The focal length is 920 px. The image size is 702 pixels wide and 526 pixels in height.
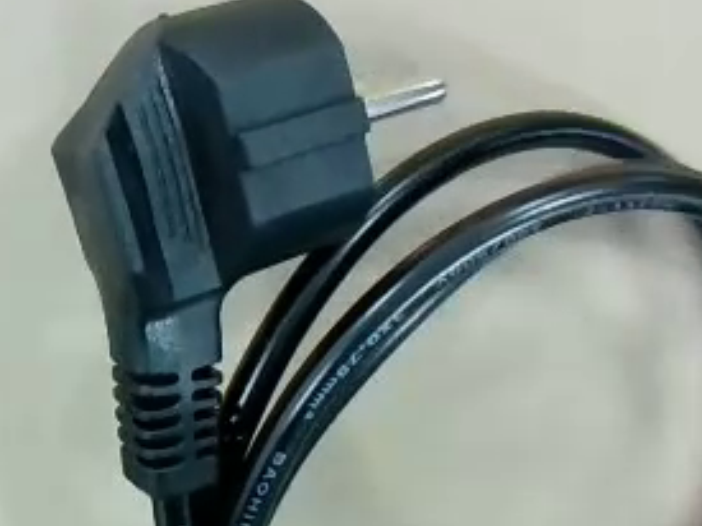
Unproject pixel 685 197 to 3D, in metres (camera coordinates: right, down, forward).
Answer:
(0.061, -0.013, 0.161)

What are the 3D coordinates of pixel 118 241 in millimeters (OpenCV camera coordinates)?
(-29, -3, 115)

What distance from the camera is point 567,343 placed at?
0.641 ft

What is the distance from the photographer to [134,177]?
11.2cm

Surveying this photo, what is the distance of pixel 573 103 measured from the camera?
0.18 m

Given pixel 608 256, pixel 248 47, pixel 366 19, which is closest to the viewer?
pixel 248 47

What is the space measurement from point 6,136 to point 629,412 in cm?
14.4

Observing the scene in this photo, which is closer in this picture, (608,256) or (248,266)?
(248,266)

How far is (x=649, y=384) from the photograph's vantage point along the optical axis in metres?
0.20

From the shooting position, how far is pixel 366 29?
6.76 inches

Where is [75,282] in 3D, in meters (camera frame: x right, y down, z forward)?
(-0.053, 0.003, 0.174)

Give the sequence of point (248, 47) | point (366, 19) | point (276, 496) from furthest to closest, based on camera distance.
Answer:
point (366, 19), point (276, 496), point (248, 47)

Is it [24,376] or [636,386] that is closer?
[24,376]

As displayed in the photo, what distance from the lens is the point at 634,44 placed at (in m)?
0.18

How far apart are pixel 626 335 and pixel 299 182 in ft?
0.35

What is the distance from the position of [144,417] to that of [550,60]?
0.11 m

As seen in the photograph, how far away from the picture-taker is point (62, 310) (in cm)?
17.5

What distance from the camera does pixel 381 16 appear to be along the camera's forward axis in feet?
0.56

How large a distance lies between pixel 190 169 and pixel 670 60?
0.12m

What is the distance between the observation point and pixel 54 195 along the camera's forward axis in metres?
0.17

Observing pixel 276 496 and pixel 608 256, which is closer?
pixel 276 496

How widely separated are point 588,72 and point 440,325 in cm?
5.9

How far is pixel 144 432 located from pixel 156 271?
0.03m
